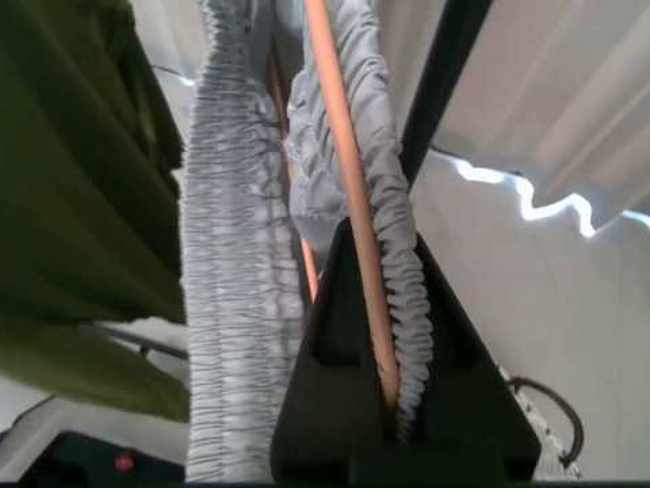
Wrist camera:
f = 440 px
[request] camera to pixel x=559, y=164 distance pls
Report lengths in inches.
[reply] 47.8 inches.
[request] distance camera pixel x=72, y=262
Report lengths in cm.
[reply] 39.1 centimetres.
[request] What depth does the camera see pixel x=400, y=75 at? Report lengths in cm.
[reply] 108.3 centimetres.
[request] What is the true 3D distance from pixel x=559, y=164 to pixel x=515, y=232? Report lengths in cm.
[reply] 23.5 centimetres.
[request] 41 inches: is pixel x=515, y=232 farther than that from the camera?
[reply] Yes.
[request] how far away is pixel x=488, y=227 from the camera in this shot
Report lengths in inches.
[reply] 52.4 inches.
